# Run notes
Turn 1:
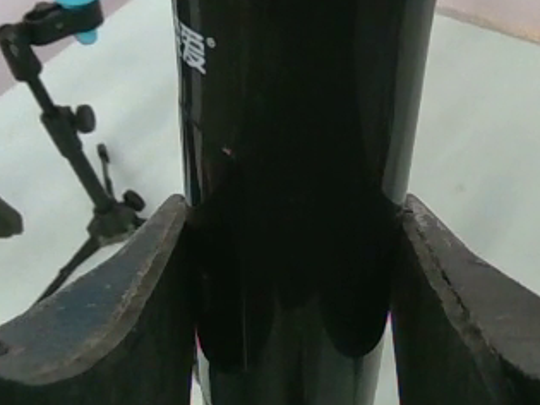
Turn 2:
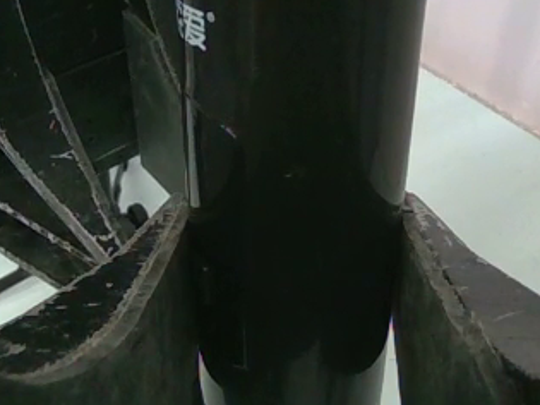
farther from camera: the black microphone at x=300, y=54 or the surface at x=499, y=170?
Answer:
the surface at x=499, y=170
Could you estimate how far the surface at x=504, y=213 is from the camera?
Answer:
23.1in
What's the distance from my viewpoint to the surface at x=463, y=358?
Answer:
3.0in
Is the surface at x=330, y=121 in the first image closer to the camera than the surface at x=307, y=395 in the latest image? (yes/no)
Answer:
yes
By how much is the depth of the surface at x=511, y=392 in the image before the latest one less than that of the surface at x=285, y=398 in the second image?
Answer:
2.7in
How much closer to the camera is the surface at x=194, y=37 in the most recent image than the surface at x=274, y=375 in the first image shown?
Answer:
1.3in
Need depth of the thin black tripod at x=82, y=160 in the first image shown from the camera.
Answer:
23.0in
